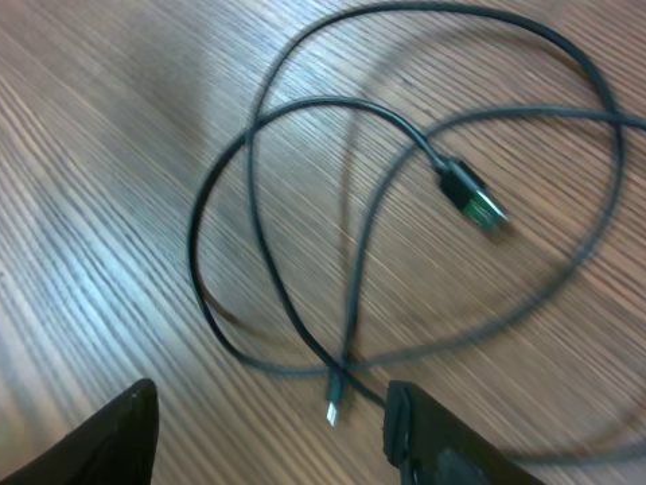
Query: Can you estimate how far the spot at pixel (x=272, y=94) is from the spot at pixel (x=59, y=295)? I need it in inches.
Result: Approximately 6.6 in.
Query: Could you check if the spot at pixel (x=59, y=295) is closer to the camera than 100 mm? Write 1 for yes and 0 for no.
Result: 0
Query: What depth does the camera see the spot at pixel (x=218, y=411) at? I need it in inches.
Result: It's roughly 8.3 in from the lens.
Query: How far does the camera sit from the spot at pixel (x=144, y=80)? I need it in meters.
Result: 0.230 m from the camera.
